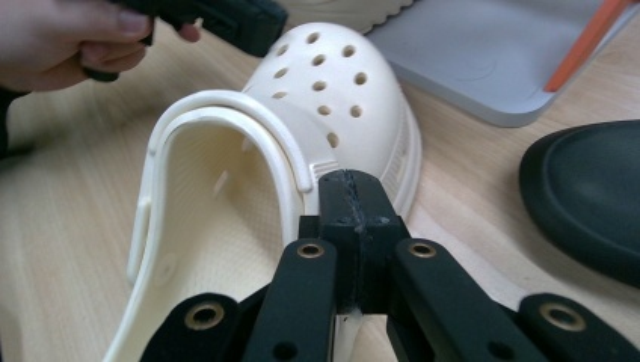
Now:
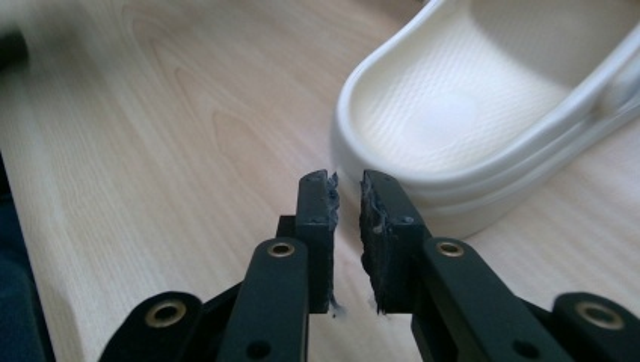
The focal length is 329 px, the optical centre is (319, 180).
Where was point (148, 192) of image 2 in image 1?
[88, 231]
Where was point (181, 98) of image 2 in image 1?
[123, 150]
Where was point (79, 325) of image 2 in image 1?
[23, 343]
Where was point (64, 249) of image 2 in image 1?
[19, 282]
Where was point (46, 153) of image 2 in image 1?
[14, 202]
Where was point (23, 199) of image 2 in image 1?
out of view
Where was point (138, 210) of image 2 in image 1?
[78, 247]
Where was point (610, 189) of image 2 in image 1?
[439, 212]
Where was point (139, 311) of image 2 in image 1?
on the gripper
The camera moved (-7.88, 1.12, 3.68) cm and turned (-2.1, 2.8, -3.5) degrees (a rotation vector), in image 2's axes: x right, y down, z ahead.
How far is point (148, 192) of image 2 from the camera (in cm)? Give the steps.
In image 1: (88, 231)
Lens distortion: small
Corrected for the turn = (88, 231) rotated by (2.1, -2.8, 3.5) degrees = (62, 205)
Shift in x = 62 - 148 = -86 px
Pixels from centre = 62 - 319 = -257 px
Depth = (focal length * move right - pixels from centre * move ahead) / shift = (329 * (-7.88) - (-257) * 3.68) / (-86) = (-2592.52 - (-945.76)) / (-86) = -1646.76 / (-86) = 19.1 cm
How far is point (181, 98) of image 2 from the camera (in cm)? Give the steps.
In image 1: (123, 150)
Lens distortion: small
Corrected for the turn = (123, 150) rotated by (2.1, -2.8, 3.5) degrees = (102, 124)
Shift in x = 102 - 181 = -79 px
Pixels from centre = 102 - 319 = -217 px
Depth = (focal length * move right - pixels from centre * move ahead) / shift = (329 * (-7.88) - (-217) * 3.68) / (-79) = (-2592.52 - (-798.56)) / (-79) = -1793.96 / (-79) = 22.7 cm
